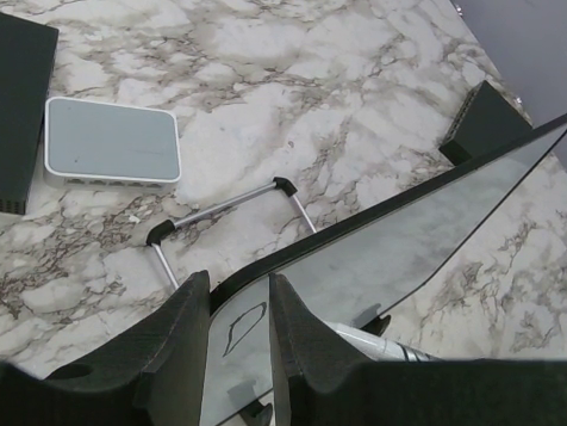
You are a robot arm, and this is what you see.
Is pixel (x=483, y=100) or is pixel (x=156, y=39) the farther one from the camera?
Pixel (x=483, y=100).
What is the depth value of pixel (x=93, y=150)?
349 mm.
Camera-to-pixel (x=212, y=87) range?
459 mm.
